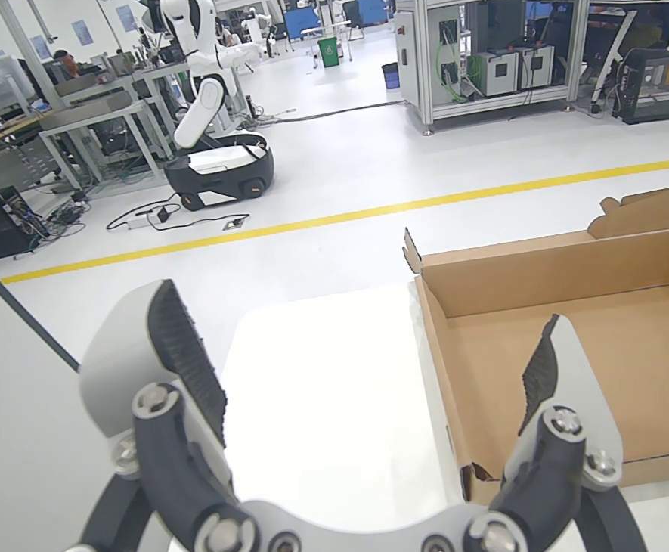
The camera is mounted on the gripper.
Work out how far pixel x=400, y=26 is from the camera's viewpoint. 2.80 metres
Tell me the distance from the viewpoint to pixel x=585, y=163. 2.02 metres
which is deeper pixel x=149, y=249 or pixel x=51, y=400 Pixel x=149, y=249
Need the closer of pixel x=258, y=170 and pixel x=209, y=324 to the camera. Pixel x=209, y=324
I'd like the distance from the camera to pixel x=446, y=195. 2.06 metres
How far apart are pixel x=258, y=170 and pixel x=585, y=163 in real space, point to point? 2.04 metres
